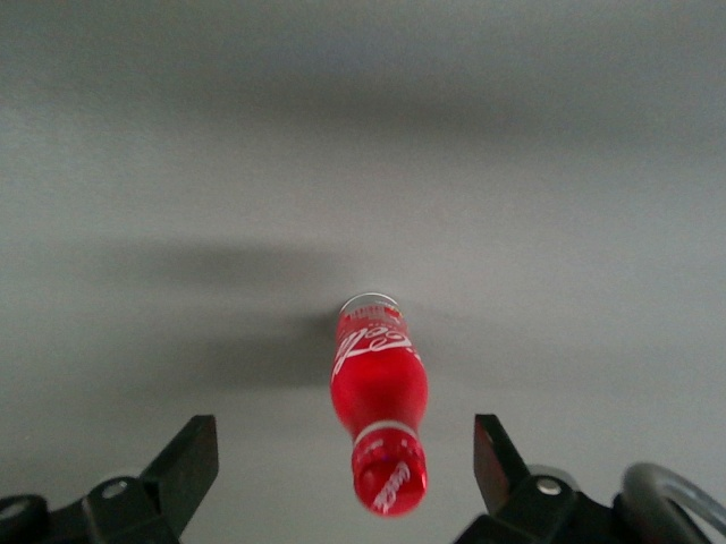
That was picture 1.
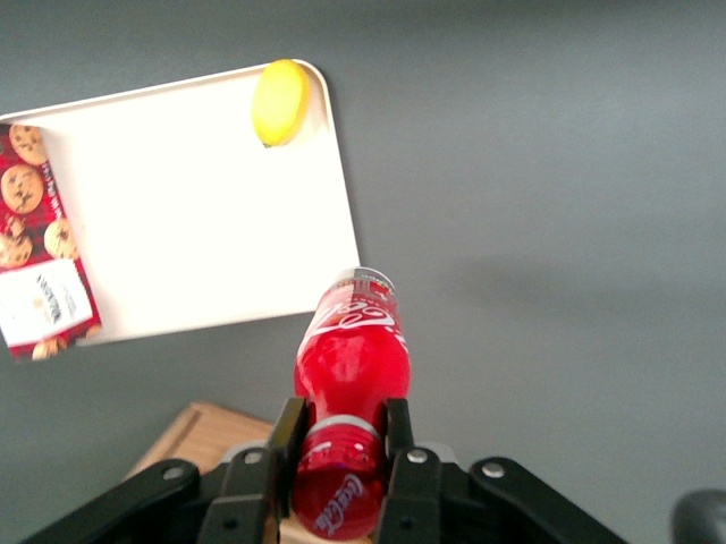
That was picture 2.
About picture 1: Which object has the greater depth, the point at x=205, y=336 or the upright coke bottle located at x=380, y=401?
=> point at x=205, y=336
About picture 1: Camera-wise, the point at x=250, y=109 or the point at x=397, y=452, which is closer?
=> point at x=397, y=452
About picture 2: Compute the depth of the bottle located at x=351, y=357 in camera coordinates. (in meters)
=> 0.157
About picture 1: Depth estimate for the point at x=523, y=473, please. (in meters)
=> 0.104
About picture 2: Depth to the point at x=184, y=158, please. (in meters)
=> 0.454
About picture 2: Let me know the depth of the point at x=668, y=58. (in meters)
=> 0.419
